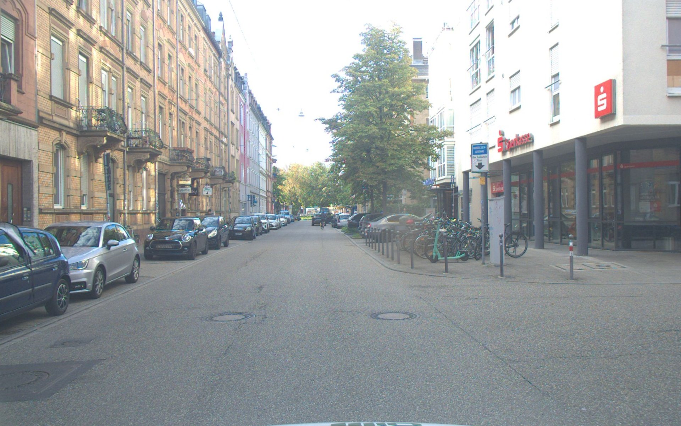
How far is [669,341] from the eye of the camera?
653 cm

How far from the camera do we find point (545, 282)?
1217 cm

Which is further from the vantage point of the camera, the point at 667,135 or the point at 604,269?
the point at 667,135

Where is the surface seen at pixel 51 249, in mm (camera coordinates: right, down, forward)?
(-4628, 594, 9002)

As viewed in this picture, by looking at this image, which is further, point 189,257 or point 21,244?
point 189,257

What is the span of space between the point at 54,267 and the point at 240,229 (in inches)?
1081

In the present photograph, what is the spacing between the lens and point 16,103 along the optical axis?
1566cm

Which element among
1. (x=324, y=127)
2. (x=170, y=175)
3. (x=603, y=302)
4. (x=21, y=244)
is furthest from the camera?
(x=324, y=127)

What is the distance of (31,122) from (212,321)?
43.2 ft

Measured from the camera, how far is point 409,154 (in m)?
34.4

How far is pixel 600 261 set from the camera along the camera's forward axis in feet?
48.3

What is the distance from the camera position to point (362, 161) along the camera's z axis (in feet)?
118

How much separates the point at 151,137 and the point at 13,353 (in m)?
21.5

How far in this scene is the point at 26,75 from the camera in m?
17.6

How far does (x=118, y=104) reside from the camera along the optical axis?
86.0 feet

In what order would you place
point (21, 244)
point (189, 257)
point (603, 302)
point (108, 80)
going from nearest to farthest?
point (21, 244) < point (603, 302) < point (189, 257) < point (108, 80)

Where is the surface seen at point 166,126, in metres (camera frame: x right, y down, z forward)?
(-10.75, -4.75, 34.34)

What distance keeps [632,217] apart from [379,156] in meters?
19.1

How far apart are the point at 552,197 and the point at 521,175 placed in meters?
8.59

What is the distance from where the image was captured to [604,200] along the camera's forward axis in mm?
18401

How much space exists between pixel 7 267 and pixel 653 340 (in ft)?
26.8

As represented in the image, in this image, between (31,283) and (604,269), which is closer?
(31,283)

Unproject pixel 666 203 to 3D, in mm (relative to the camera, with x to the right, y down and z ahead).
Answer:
(9415, -164, 16825)
